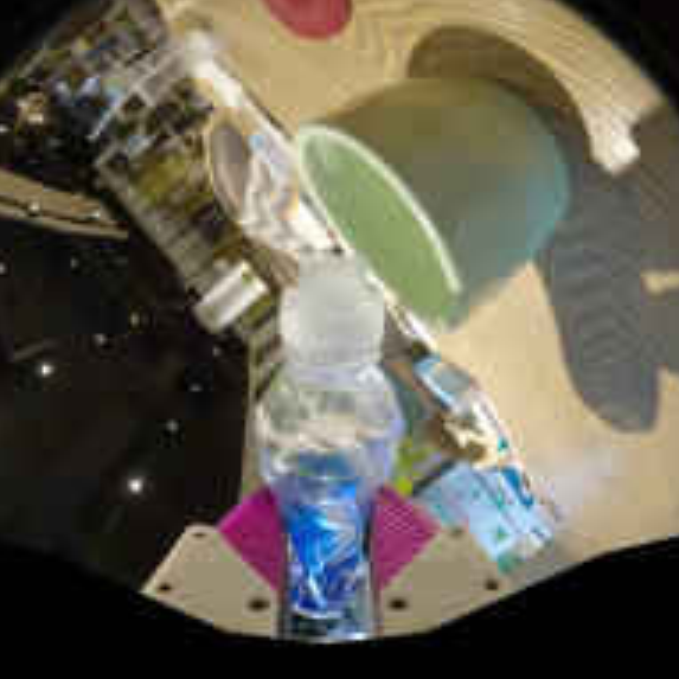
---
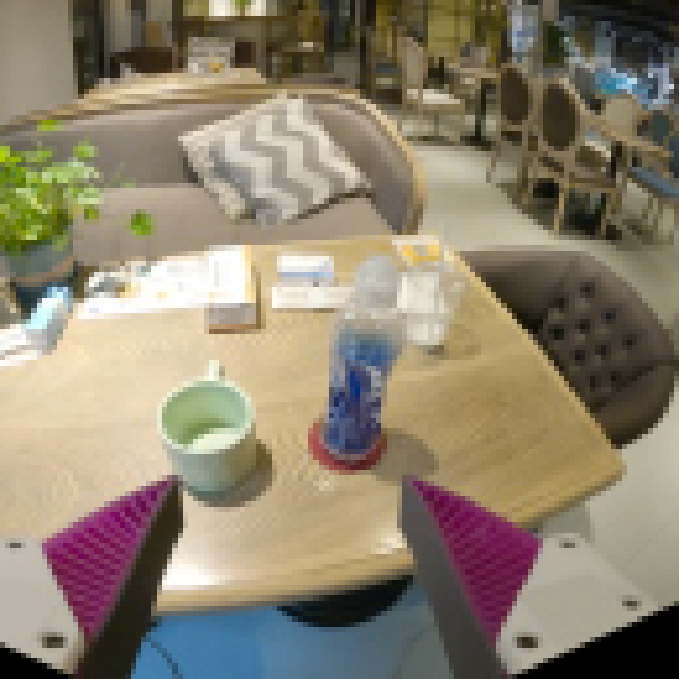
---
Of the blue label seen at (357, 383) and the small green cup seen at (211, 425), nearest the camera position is the blue label.
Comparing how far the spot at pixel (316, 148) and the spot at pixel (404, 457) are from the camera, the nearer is the spot at pixel (404, 457).
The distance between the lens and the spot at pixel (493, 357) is 2 feet.
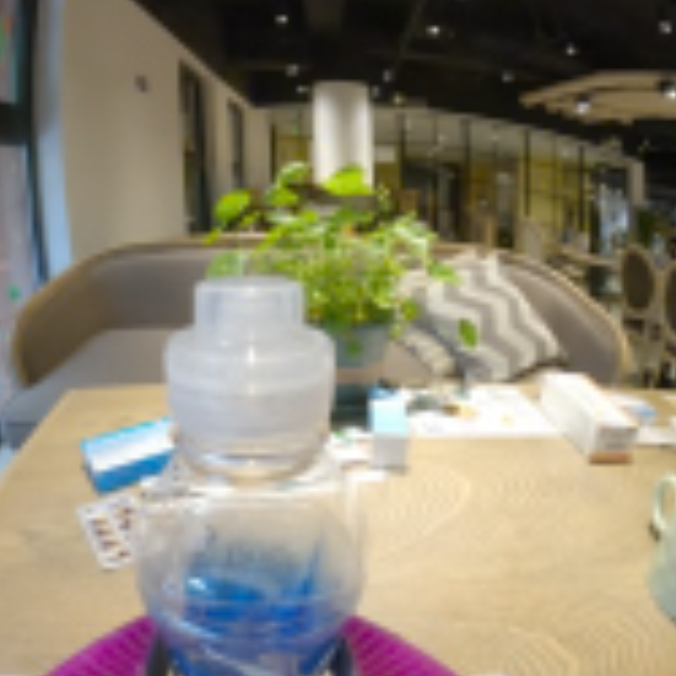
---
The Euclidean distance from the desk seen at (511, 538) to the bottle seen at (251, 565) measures 1 foot.
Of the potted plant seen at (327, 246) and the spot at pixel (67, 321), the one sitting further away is the spot at pixel (67, 321).
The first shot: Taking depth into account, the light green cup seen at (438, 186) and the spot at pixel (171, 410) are 14 feet apart.
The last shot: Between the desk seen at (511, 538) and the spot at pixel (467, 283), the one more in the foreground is the desk seen at (511, 538).
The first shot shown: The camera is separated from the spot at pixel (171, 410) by 12 feet.
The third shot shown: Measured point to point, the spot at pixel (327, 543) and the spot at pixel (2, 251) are 5 feet apart.
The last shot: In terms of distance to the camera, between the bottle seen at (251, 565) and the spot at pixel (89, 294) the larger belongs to the spot at pixel (89, 294).
